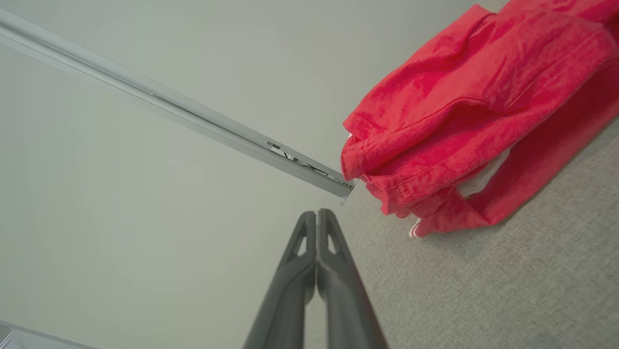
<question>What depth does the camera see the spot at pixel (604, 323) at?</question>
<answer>112 millimeters</answer>
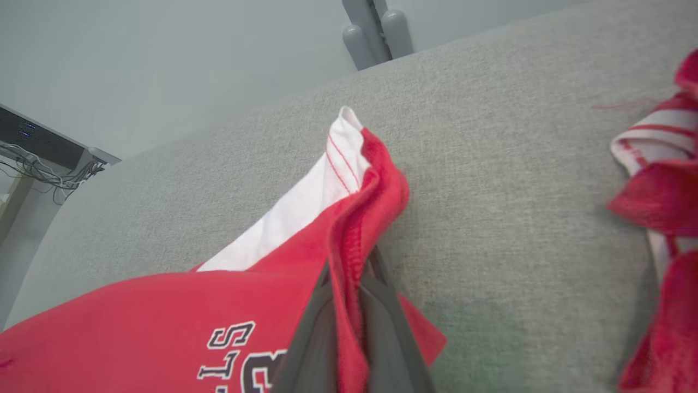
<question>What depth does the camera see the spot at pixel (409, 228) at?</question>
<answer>137 millimeters</answer>
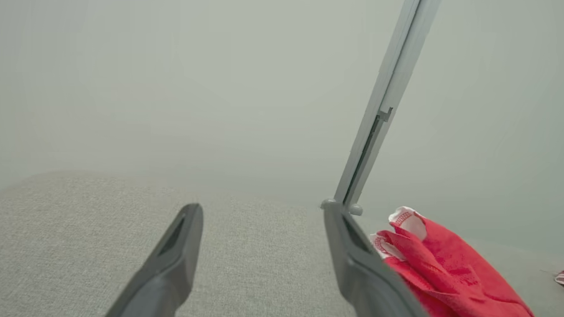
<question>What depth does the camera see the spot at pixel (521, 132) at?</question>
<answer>772 millimeters</answer>
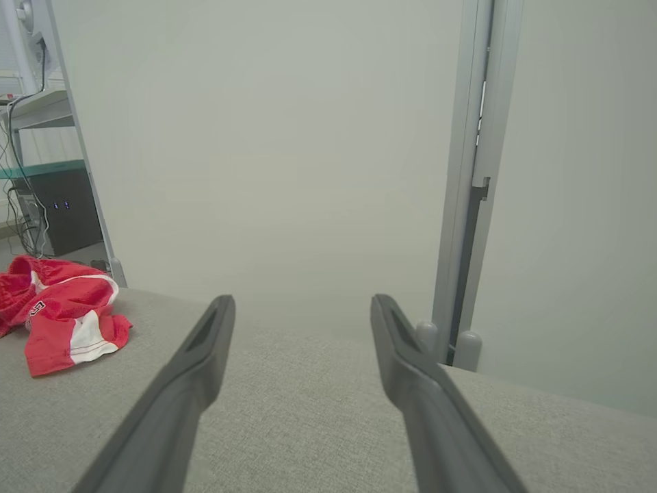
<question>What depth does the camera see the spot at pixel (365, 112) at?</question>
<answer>581 millimeters</answer>
